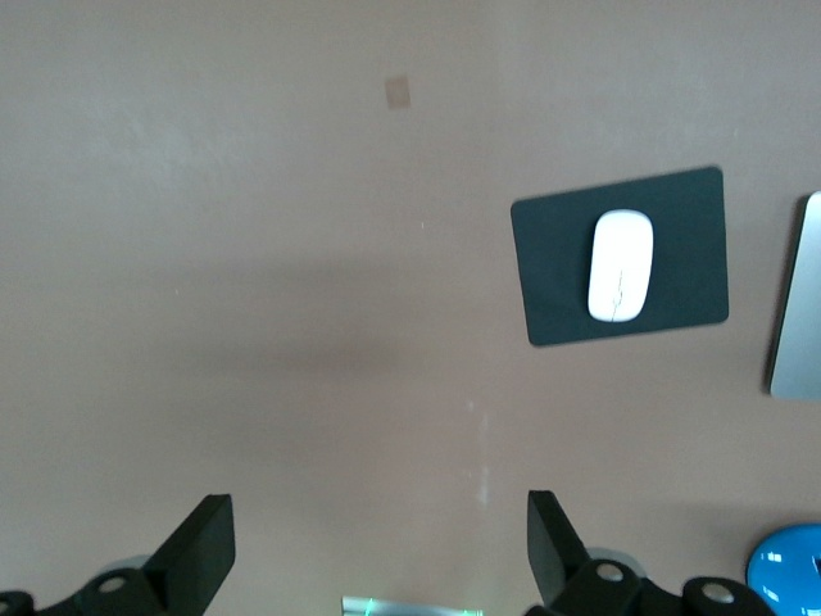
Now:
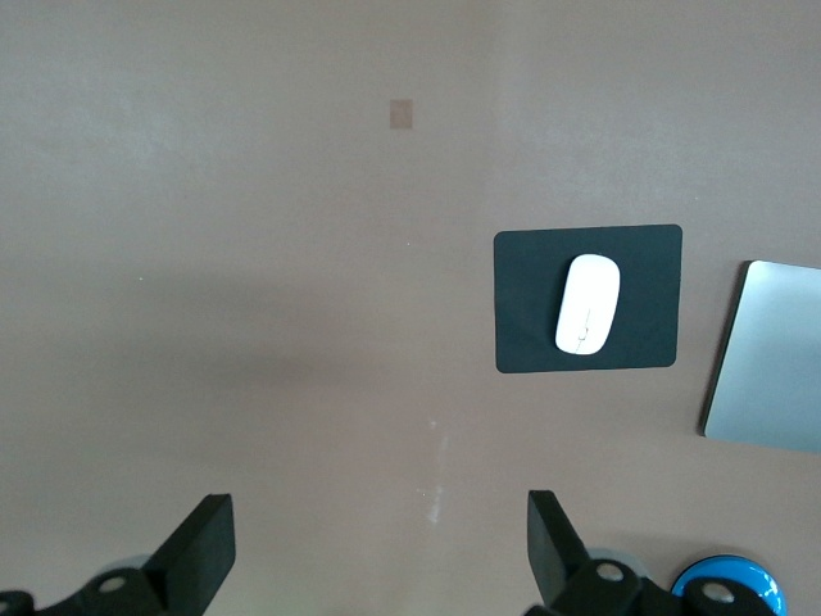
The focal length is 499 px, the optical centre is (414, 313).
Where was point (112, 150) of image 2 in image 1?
[132, 173]
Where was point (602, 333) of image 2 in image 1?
[639, 295]
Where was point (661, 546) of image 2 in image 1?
[732, 515]
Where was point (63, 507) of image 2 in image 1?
[142, 506]
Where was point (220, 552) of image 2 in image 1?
on the gripper
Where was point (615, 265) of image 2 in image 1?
[646, 218]
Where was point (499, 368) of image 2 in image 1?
[533, 343]
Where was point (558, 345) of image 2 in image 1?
[592, 313]
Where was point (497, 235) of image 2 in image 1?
[513, 204]
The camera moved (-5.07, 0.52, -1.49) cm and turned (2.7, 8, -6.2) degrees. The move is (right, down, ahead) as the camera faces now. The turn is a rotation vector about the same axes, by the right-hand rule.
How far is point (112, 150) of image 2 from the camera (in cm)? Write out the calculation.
Same point in image 1: (132, 173)
Lens distortion: small
Corrected for the turn = (132, 173) rotated by (-2.7, -8, 6.2) degrees = (54, 151)
Parallax in x = 54 - 112 = -58 px
Pixels from centre = 54 - 414 = -360 px
Depth = (focal length × move right - pixels from centre × move ahead) / parallax = (499 × (-5.07) - (-360) × (-1.49)) / (-58) = (-2529.93 - 536.4) / (-58) = -3066.33 / (-58) = 52.9 cm
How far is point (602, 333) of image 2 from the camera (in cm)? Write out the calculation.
Same point in image 1: (639, 295)
Lens distortion: small
Corrected for the turn = (639, 295) rotated by (-2.7, -8, 6.2) degrees = (559, 338)
Parallax in x = 559 - 602 = -43 px
Pixels from centre = 559 - 414 = 145 px
Depth = (focal length × move right - pixels from centre × move ahead) / parallax = (499 × (-5.07) - 145 × (-1.49)) / (-43) = (-2529.93 - (-216.05)) / (-43) = -2313.88 / (-43) = 53.8 cm
